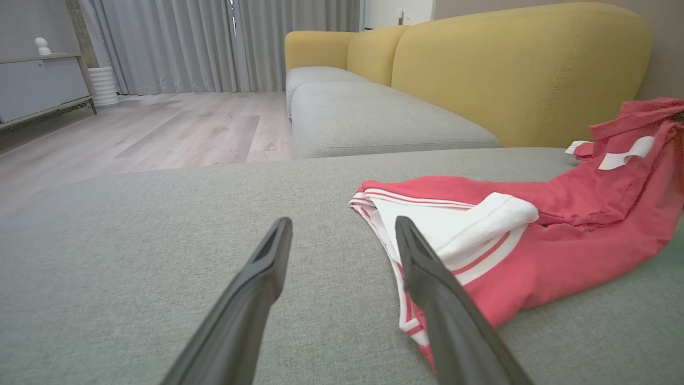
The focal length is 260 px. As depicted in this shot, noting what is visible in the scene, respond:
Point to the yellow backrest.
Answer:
(508, 63)

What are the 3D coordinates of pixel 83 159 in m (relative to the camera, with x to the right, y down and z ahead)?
(-1.405, -0.240, 1.354)

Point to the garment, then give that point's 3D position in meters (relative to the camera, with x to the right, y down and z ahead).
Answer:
(561, 214), at (0.225, 0.012, 0.260)

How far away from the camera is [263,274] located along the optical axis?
76mm

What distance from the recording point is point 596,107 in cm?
62.9

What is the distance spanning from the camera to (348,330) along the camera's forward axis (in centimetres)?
17.2

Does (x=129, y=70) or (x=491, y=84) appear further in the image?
(x=129, y=70)

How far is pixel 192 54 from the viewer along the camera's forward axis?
3.020 meters

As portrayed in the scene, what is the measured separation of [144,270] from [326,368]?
0.547ft

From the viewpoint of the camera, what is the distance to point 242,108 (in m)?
2.421

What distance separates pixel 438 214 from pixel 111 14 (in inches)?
162.11

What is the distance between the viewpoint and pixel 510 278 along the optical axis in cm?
18.9

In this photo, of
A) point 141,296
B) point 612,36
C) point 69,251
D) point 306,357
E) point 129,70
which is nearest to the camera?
point 306,357

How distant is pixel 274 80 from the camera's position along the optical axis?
3308mm

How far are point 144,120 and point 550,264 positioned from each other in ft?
8.633

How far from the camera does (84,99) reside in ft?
6.799

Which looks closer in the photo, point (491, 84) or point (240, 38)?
point (491, 84)

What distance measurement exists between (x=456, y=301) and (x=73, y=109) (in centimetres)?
345.1

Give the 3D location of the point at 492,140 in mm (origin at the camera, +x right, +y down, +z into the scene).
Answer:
(410, -170, 703)
